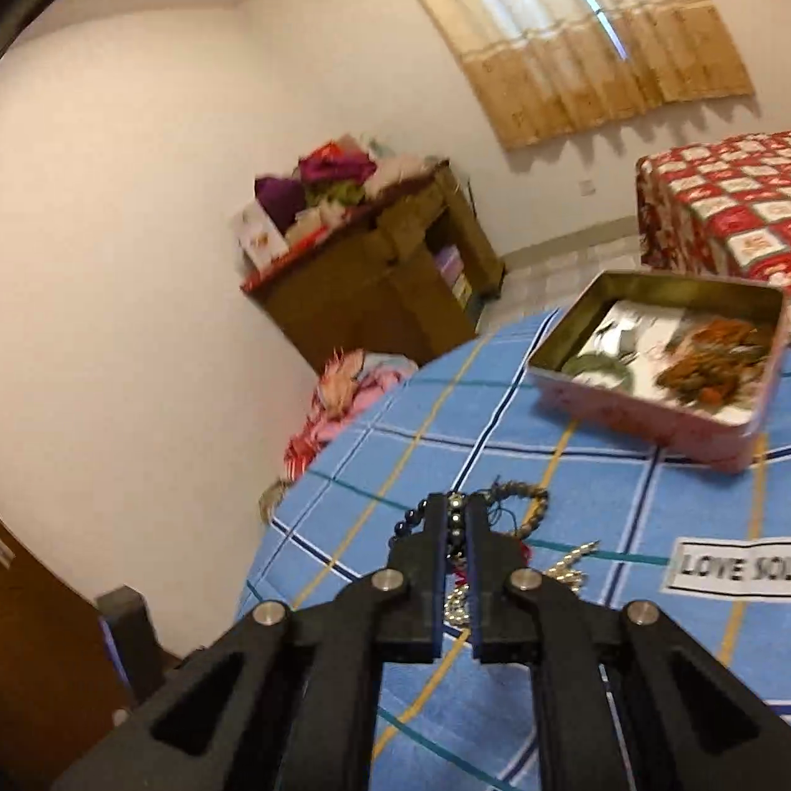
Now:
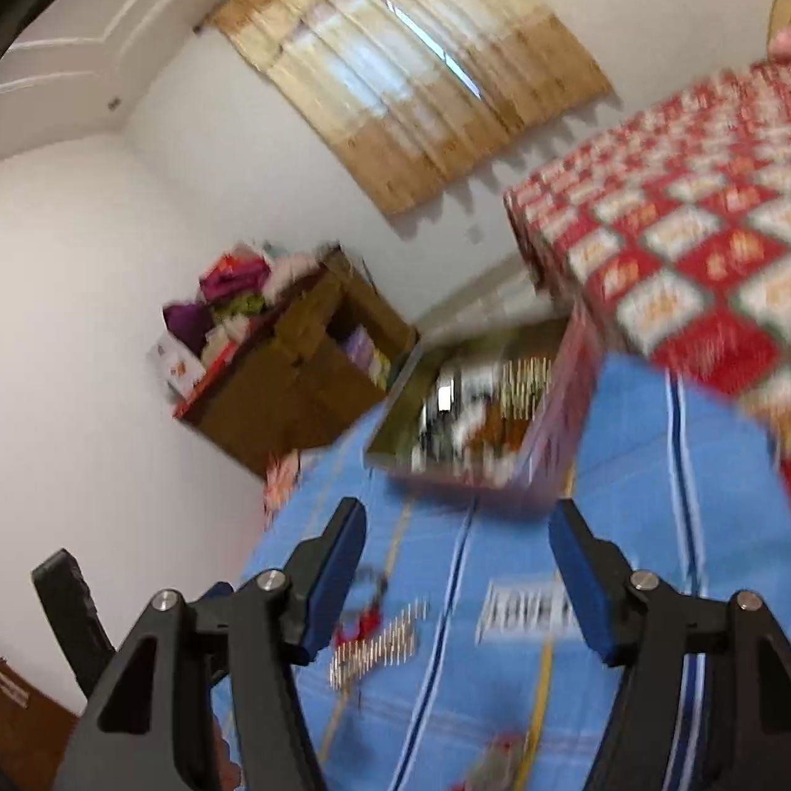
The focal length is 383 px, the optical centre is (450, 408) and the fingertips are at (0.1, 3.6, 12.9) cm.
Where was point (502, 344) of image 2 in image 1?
[687, 299]
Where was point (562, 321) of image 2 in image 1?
[778, 295]
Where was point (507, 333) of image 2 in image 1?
[696, 290]
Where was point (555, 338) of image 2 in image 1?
[764, 309]
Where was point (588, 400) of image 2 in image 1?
[778, 380]
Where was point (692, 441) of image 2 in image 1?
out of view
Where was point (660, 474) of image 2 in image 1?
out of view
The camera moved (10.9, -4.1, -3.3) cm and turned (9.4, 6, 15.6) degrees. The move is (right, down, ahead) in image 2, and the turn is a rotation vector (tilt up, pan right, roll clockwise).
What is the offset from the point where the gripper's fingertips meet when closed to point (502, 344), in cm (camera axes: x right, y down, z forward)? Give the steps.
Same point in image 1: (687, 299)
Lens distortion: too large to triangulate
Depth by eye ≈ 37.0 cm
Right of the camera = (x - centre x) × depth / focal length = (502 - 450) × 37.0 / 383 = 5.0 cm
Down from the camera = (y - centre y) × depth / focal length = (344 - 408) × 37.0 / 383 = -6.2 cm
From the fingertips = (right, down, depth) - fingertips = (5.0, -6.2, 37.0) - (0.1, 3.6, 12.9) = (4.9, -9.8, 24.1) cm
Between the fingers? no
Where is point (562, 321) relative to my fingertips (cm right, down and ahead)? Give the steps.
Same point in image 1: (778, 295)
Lens distortion: too large to triangulate
Depth by eye ≈ 29.6 cm
Right of the camera ≈ 9.1 cm
Down from the camera ≈ -7.1 cm
From the fingertips = (right, down, depth) - fingertips = (9.1, -7.1, 29.6) - (0.1, 3.6, 12.9) = (9.0, -10.7, 16.7) cm
Between the fingers? no
